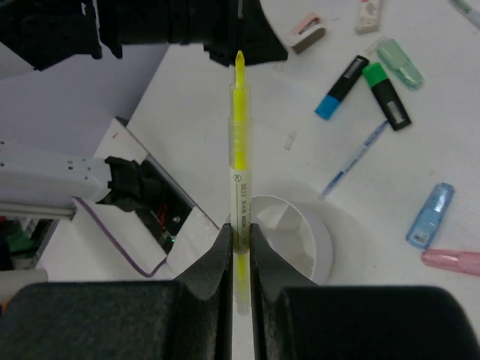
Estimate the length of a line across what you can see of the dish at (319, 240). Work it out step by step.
Real size: about 13.7 cm
Opposite edges: (256, 196), (332, 264)
Apparent size = sqrt((332 - 256)^2 + (264 - 196)^2) = 102 px
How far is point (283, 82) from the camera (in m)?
0.520
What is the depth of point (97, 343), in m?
0.030
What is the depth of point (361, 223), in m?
0.412
